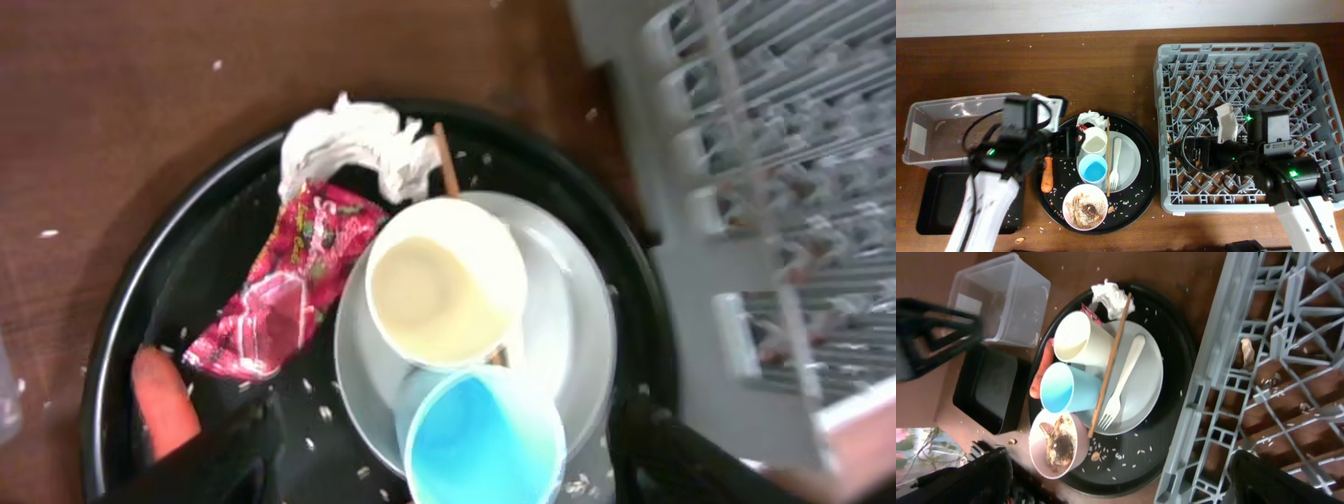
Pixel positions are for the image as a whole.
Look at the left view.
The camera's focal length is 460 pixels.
Along the tool's pointing axis, how far past the tip is the red wrapper seen at (288, 286)?

About 15.5 cm

What lateral offset separates the red wrapper seen at (288, 286) from the gripper's fingertips?

Left: 9.3 cm

